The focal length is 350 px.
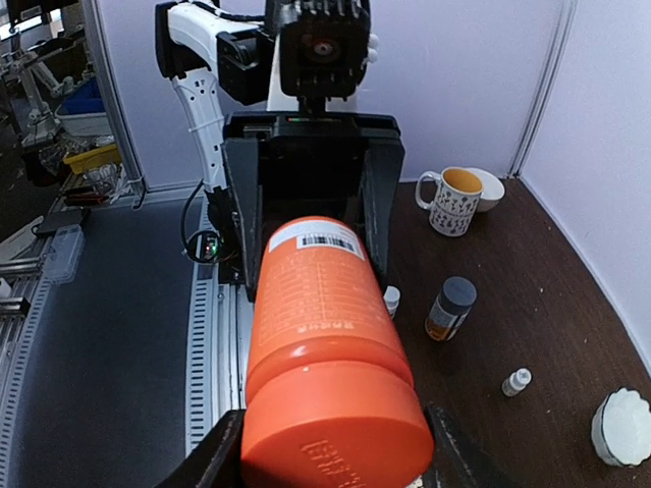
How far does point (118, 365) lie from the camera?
18.25 inches

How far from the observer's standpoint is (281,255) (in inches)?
5.23

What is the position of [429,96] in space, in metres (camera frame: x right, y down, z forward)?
(0.235, -0.336, 0.713)

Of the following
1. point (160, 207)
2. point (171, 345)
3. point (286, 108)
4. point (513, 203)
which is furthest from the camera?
point (513, 203)

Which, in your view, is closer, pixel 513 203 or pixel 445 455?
pixel 445 455

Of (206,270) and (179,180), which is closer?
(206,270)

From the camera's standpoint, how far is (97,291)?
0.56 metres

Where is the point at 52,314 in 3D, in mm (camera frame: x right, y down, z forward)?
(-526, 136, 512)

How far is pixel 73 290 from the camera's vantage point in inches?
21.73

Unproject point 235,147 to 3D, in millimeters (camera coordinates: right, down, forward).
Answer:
(-44, -47, 162)

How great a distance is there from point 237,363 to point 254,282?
396mm

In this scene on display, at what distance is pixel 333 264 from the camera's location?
12.0 centimetres

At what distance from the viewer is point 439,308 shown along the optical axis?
47.2cm

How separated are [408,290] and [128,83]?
2.215 feet

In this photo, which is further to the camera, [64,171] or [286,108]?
[64,171]

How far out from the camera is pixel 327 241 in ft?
0.44

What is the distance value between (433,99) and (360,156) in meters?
0.65

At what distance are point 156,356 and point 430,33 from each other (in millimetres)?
788

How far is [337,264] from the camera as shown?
12.1 centimetres

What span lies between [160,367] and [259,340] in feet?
1.54

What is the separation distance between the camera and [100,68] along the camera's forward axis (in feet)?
1.68

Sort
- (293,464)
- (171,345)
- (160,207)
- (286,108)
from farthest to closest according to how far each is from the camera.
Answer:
(160,207), (171,345), (286,108), (293,464)

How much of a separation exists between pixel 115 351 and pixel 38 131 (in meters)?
0.99
